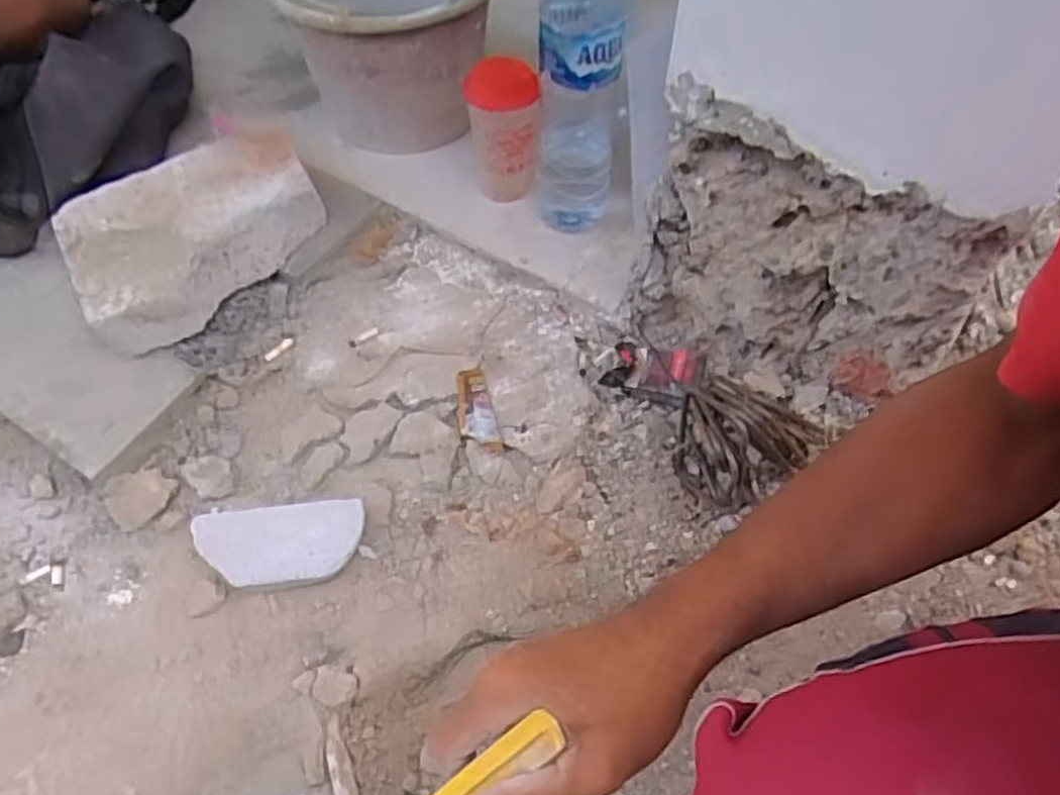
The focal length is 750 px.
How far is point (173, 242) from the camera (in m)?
0.801
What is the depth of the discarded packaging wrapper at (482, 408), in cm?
79.1
